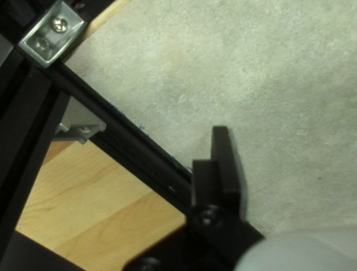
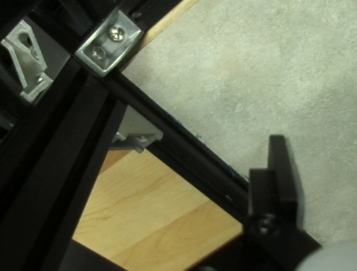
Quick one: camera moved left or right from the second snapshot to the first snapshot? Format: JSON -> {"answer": "right"}
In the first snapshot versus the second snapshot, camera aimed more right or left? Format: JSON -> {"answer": "right"}
